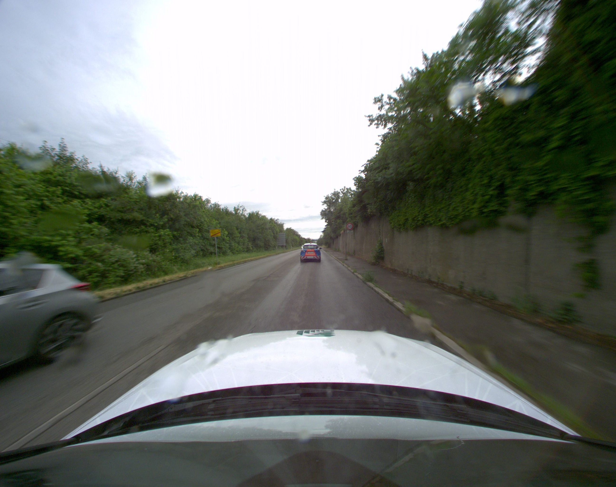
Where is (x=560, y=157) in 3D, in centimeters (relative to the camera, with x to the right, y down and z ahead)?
(401, -135, 372)

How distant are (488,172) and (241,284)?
835 centimetres

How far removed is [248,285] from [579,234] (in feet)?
27.3

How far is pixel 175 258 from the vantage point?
1582 cm

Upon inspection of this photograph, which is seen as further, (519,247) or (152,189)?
(152,189)

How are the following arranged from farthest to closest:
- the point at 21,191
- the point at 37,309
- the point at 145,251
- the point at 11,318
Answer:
1. the point at 145,251
2. the point at 21,191
3. the point at 37,309
4. the point at 11,318

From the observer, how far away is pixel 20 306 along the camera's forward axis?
2.88 meters

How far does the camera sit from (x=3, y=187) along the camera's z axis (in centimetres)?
874

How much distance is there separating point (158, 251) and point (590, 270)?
59.8 ft

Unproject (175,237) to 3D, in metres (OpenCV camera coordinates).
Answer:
(-10.64, -0.37, 17.98)

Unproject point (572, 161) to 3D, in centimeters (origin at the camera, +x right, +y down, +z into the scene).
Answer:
(404, -124, 358)

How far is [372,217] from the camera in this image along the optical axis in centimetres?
1730

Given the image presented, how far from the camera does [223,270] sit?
15.6m

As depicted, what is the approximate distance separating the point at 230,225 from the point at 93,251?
2149 cm

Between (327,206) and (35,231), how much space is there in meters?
42.2

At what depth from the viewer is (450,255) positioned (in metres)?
7.14

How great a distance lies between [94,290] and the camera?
3842mm

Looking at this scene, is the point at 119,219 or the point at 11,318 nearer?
the point at 11,318

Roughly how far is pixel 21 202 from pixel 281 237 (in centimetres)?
5393

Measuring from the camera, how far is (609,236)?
328 centimetres

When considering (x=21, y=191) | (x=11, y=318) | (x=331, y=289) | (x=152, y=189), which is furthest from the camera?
(x=152, y=189)

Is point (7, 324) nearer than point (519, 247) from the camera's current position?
Yes

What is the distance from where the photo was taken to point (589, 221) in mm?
3473
